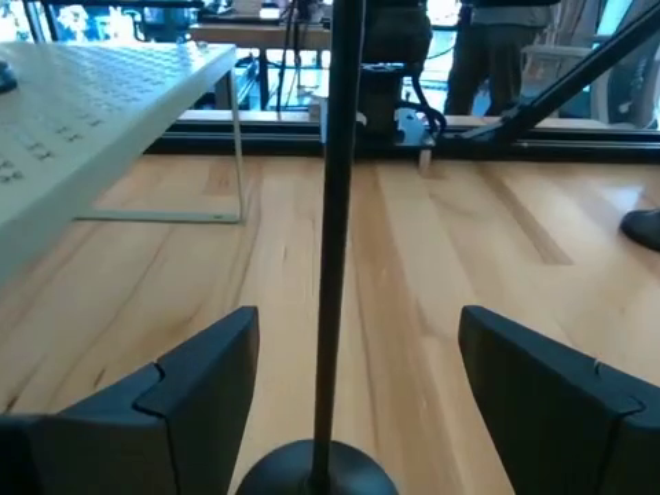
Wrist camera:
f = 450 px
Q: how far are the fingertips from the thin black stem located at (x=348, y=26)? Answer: approx. 6.7 cm
